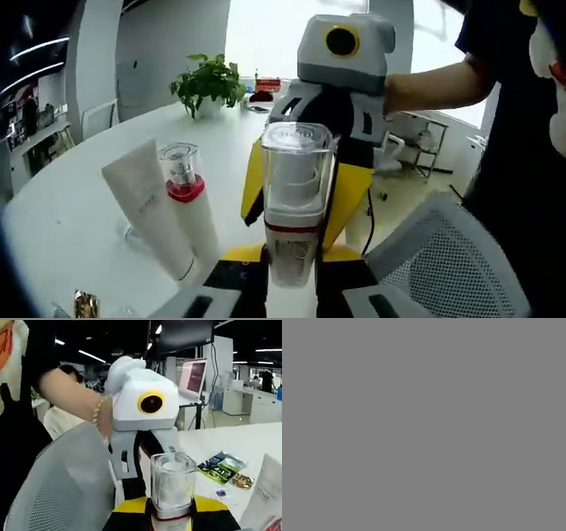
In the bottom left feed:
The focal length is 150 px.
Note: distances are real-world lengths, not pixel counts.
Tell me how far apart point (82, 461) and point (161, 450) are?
259mm

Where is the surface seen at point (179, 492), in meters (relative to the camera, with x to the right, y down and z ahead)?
(0.023, 0.044, 0.086)

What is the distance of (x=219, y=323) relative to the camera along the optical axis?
9.574 ft

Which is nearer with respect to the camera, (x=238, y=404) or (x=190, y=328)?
(x=190, y=328)

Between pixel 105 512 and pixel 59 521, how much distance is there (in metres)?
0.120

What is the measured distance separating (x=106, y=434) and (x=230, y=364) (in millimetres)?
4605

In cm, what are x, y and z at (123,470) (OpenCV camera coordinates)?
(-1.9, 4.6, 14.9)

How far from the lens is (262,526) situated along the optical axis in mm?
102

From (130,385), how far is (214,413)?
3.895 meters

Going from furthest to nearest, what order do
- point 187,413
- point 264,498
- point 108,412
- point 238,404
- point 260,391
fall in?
point 238,404 > point 260,391 > point 187,413 > point 108,412 > point 264,498

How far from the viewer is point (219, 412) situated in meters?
3.598

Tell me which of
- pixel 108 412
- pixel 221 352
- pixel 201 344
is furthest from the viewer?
pixel 221 352

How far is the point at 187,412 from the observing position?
230.3cm

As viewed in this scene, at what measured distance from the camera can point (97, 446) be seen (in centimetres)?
43.2

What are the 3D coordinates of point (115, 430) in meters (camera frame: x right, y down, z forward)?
(-0.031, 0.005, 0.177)

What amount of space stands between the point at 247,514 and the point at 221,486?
0.646 ft

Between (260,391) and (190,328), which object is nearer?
(190,328)

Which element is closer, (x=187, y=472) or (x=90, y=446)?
(x=187, y=472)

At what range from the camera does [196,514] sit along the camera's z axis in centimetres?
7.7

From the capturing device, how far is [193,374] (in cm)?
78.8

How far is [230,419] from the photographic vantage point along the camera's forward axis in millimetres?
3035

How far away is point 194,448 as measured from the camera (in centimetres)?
53.6

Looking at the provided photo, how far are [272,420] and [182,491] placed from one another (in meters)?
2.845
